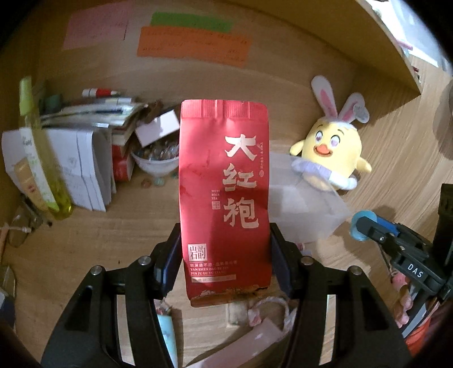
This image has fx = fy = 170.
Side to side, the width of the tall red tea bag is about 5.2 centimeters.
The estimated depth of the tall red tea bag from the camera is 9.8 centimeters.
